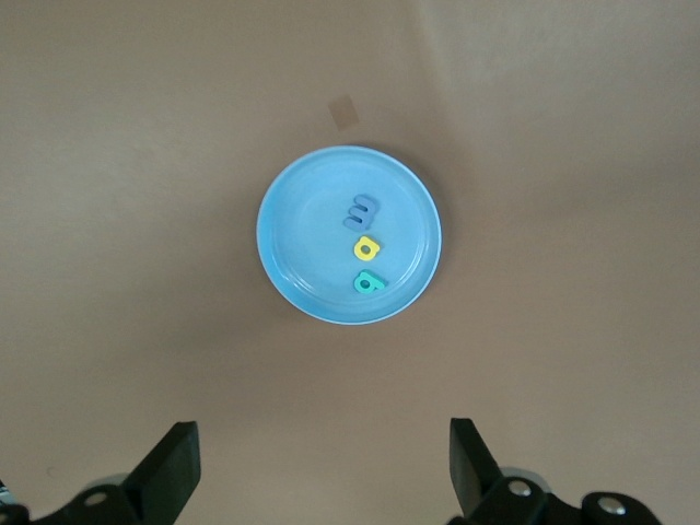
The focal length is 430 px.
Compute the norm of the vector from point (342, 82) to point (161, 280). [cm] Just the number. 31.7
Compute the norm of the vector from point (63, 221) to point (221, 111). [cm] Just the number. 24.1
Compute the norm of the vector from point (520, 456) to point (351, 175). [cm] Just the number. 43.1
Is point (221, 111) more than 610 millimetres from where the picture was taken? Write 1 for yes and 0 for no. 0
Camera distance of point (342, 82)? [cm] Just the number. 42.6
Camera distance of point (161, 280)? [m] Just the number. 0.518
